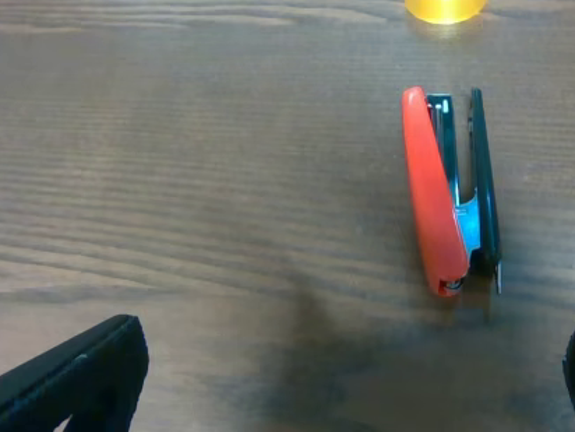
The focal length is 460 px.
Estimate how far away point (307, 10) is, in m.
0.302
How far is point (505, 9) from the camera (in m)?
0.278
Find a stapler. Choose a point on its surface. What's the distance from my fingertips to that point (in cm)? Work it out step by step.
Where the fingertips would meet: at (347, 342), depth ≈ 9.5 cm
Stapler: at (455, 222), depth ≈ 18.1 cm
Ahead = object depth − fingertip depth = 18.1 − 9.5 = 8.6 cm
Right of the fingertips ≈ 4.2 cm
Down from the fingertips ≈ -1.7 cm
Straight-line distance = √(ahead² + right² + down²) = √(8.6² + 4.2² + (-1.7)²) = 9.7 cm
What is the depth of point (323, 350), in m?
0.185
